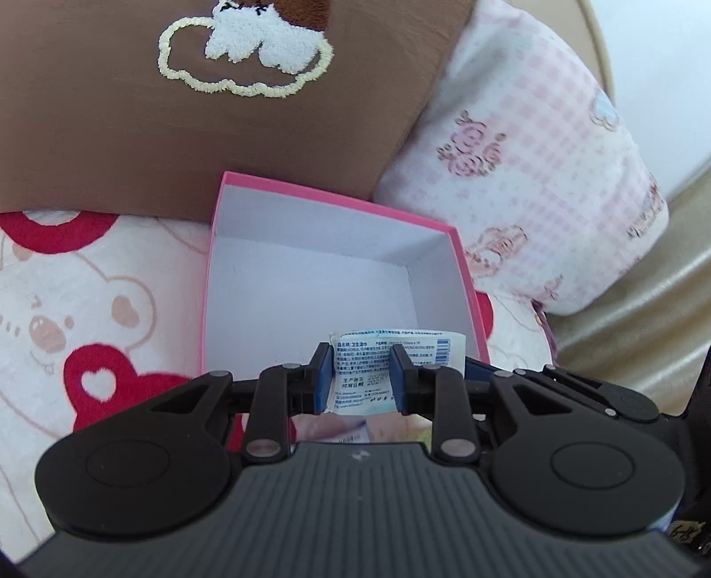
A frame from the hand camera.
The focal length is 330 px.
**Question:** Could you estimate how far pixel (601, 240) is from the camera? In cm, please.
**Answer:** approx. 48.4 cm

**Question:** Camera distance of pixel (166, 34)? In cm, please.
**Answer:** approx. 19.1 cm

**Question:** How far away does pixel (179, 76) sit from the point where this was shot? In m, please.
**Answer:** approx. 0.216 m

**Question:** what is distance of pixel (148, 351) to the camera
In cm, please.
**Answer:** approx. 27.4 cm

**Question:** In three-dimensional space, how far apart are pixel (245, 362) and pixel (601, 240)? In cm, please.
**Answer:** approx. 60.3 cm

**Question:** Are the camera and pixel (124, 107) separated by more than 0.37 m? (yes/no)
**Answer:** no

